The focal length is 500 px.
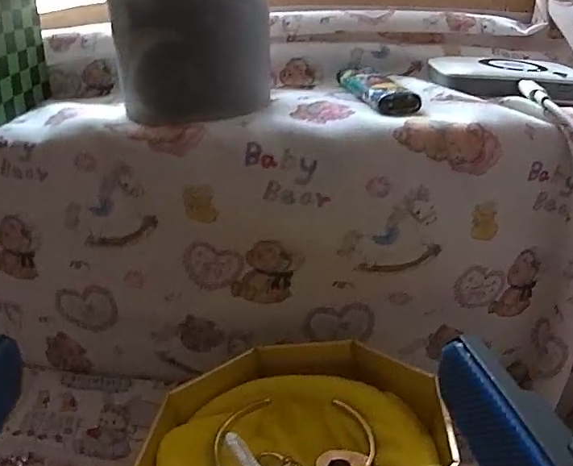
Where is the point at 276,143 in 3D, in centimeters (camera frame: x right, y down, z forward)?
(-0.4, -3.7, 20.6)

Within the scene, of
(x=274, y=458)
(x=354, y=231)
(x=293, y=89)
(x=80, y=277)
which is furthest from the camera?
(x=293, y=89)

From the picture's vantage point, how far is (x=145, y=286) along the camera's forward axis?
24.0 cm

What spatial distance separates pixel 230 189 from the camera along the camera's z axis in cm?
21.3

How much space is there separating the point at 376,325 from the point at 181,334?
3.99 inches

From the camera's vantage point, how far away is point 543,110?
0.21m

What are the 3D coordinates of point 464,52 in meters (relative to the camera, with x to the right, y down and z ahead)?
(0.118, -0.114, 0.290)

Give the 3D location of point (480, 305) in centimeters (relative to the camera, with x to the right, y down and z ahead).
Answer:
(10.0, 3.8, 23.9)

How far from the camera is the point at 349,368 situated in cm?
23.1

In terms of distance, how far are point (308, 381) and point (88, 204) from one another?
0.437ft

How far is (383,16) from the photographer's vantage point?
0.29m

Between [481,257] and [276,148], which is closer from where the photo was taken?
[276,148]

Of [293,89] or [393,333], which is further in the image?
[293,89]

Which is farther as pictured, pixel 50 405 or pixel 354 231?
pixel 50 405

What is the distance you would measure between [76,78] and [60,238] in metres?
0.13

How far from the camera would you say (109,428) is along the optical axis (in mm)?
231

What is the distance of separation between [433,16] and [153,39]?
0.610ft

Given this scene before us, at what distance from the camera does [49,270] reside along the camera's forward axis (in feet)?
0.78

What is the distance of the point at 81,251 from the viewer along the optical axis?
9.16 inches

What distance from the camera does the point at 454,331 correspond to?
251mm

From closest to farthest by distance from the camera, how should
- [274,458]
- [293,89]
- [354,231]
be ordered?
[274,458], [354,231], [293,89]

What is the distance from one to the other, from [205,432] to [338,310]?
0.09 m

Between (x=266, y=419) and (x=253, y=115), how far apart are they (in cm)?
14.1
